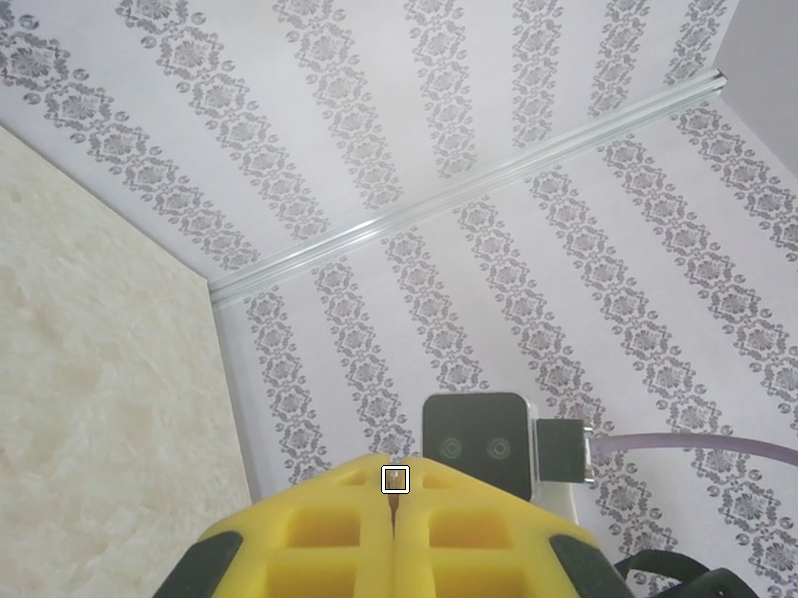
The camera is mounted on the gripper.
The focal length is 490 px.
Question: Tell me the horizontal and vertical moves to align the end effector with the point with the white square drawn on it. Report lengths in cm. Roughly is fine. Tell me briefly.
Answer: Approximately 0 centimeters to the right and 1 centimeter up.

